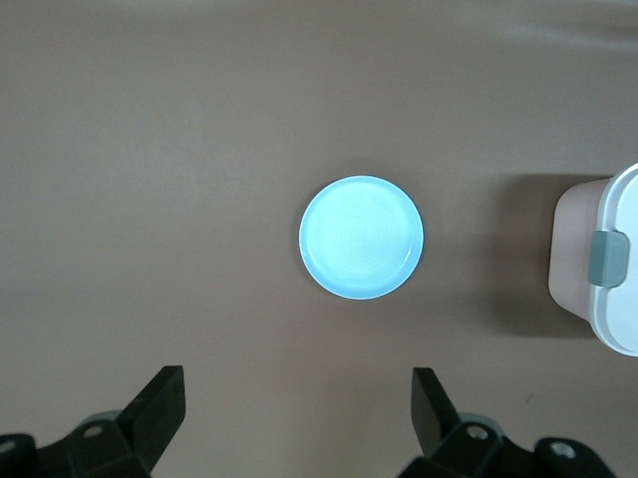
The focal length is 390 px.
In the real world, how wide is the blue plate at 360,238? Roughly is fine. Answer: about 19 centimetres
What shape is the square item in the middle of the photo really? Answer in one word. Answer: Round
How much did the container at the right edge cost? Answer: I can't tell from the photo what the container cost.
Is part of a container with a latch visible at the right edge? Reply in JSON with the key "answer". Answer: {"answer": "yes"}
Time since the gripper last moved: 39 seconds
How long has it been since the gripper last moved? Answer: It has been 39 seconds since the gripper last moved.
